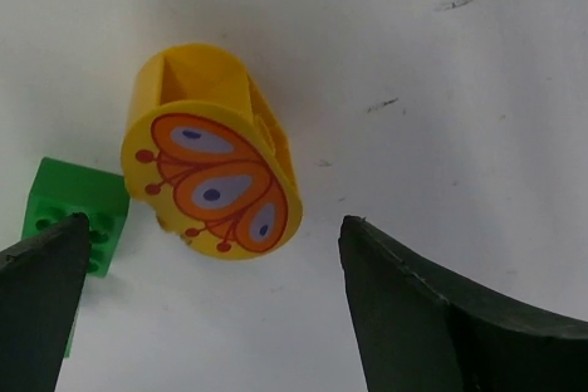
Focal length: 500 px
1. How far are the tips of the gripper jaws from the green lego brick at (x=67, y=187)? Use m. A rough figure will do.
Approx. 0.05 m.
